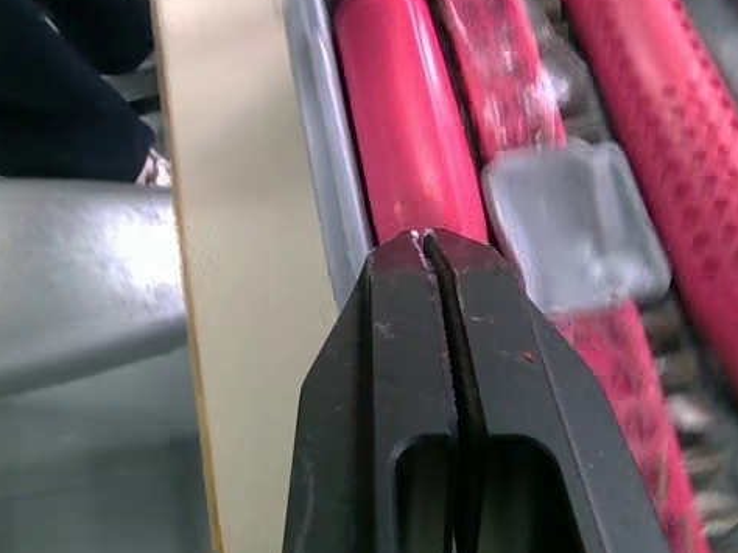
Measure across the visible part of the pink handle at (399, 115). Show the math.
Actual span ≈ 2.2 cm
Edge pixels: (352, 125), (458, 104)
Span in the image = √((458 − 352)² + (125 − 104)²) = 108 px
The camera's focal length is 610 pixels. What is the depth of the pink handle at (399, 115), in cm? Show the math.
Distance = focal length × actual span ÷ span in the image = 610 × 2.2 ÷ 108 = 12.4 cm
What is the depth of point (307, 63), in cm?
13.2
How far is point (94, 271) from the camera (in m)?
0.274
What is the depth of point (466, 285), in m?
0.073
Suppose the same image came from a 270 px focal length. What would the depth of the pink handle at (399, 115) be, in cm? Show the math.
Distance = focal length × actual span ÷ span in the image = 270 × 2.2 ÷ 108 = 5.5 cm
